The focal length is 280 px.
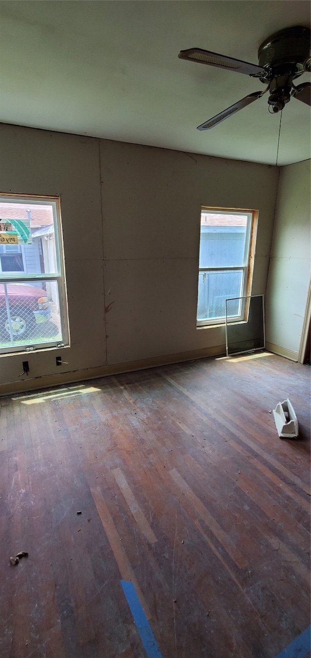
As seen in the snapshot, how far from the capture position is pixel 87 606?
50.1 inches

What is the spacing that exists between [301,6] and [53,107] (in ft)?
5.92

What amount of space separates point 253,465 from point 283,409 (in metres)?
0.85

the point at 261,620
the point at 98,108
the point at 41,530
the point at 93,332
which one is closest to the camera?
the point at 261,620

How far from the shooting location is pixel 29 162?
2771mm

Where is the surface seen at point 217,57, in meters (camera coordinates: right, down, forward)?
(0.29, -1.28, 1.34)

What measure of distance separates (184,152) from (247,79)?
1.72 meters

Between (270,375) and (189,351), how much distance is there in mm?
1149

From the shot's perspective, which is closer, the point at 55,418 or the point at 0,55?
the point at 0,55

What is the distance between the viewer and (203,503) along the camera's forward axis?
1792mm

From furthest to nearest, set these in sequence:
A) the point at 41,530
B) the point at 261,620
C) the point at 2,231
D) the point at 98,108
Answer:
the point at 2,231 → the point at 98,108 → the point at 41,530 → the point at 261,620

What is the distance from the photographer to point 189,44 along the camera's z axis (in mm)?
1572

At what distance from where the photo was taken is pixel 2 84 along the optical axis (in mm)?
1938

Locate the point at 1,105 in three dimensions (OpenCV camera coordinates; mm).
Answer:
(-1227, -1772, 2260)

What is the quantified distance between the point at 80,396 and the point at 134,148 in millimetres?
2844

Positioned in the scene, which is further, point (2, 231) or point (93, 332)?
point (93, 332)

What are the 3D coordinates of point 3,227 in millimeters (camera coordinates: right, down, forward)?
(-1514, -1010, 2832)

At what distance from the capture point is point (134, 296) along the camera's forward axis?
3.59 m

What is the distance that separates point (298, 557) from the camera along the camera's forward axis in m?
1.48

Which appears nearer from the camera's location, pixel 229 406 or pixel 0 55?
pixel 0 55

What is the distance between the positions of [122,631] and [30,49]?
9.58ft

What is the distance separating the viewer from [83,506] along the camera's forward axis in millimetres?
1774

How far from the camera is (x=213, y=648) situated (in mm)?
1133
